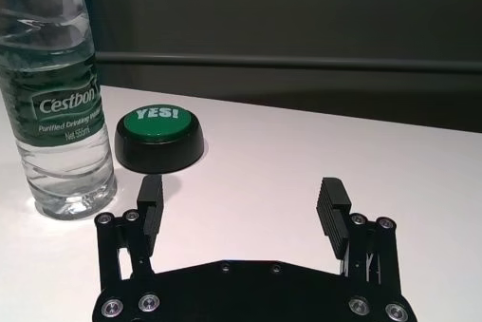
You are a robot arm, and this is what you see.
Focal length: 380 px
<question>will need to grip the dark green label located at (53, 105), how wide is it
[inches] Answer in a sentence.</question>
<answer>To grasp the dark green label located at (53, 105), the gripper must open about 2.2 in.</answer>
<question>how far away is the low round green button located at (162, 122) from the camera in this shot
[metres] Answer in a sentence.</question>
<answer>From the lens, the low round green button located at (162, 122) is about 0.329 m away.</answer>
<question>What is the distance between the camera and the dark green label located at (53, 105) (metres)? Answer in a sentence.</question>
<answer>From the lens, the dark green label located at (53, 105) is about 0.227 m away.</answer>
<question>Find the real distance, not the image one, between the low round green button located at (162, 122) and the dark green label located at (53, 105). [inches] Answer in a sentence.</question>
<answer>The vector from the low round green button located at (162, 122) to the dark green label located at (53, 105) has a length of 4.5 in.</answer>
